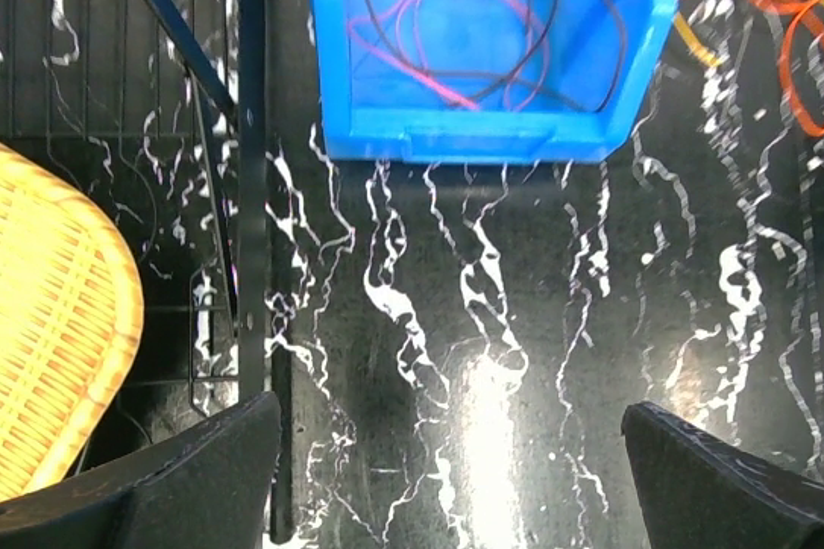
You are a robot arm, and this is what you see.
Q: Sideways move to line up with the blue bin at x=446, y=28, please. Answer in cm. Answer in a sentence.
A: That's 1.0 cm left.
Q: Along the viewing direction, how far away is the blue bin at x=446, y=28? Answer in cm. Tell me briefly.
A: About 34.2 cm.
